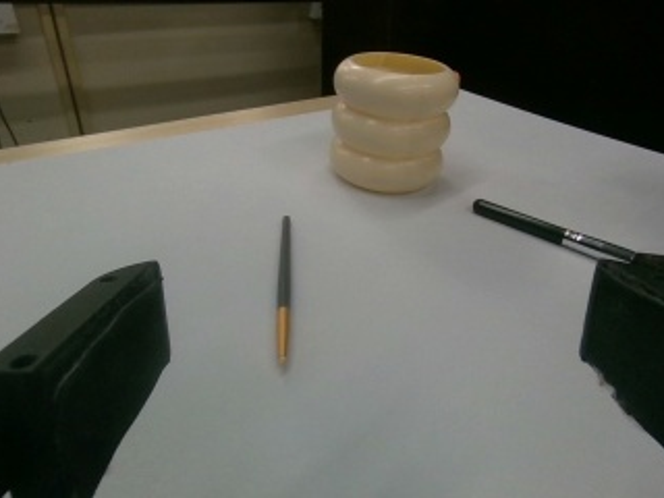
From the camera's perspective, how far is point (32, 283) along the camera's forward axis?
261mm

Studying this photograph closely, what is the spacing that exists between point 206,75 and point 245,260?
1504 mm

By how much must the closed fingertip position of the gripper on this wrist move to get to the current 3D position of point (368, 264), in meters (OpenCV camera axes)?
(0.016, 0.003, 0.188)

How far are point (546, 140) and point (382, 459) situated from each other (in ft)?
1.537

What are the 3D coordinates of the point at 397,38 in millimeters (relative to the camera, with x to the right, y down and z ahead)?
(197, -636, 1358)

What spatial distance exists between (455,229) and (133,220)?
0.787 ft

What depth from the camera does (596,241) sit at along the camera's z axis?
1.073ft

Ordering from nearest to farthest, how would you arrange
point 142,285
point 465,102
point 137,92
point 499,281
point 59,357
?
point 59,357 → point 142,285 → point 499,281 → point 465,102 → point 137,92

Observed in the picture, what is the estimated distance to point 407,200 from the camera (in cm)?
38.3

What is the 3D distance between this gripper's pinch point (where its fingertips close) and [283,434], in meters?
0.112

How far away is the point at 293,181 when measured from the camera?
0.398m

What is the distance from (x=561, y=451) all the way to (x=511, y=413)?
24 mm

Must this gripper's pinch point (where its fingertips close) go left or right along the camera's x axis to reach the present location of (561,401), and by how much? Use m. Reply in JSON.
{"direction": "right", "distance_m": 0.104}

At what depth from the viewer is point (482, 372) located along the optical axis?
23.1cm

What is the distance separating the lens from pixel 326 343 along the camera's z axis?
240mm

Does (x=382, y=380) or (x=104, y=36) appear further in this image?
(x=104, y=36)

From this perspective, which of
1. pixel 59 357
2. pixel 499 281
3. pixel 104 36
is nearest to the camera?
pixel 59 357

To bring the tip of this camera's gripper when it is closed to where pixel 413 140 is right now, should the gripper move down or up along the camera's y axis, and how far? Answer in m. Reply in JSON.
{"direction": "up", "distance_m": 0.094}

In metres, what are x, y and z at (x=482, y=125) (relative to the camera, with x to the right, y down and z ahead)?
(0.187, -0.153, 0.560)

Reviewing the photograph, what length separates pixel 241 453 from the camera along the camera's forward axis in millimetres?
185

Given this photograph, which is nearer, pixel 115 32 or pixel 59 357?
pixel 59 357

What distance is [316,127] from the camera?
0.515 metres

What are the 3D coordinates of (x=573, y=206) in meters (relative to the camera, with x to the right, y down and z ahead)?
(0.212, -0.037, 0.394)

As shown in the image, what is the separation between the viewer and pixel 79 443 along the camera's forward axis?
0.207 ft

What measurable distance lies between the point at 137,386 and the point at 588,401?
0.219 metres

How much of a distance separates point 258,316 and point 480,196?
0.240m

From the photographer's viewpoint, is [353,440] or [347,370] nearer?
[353,440]
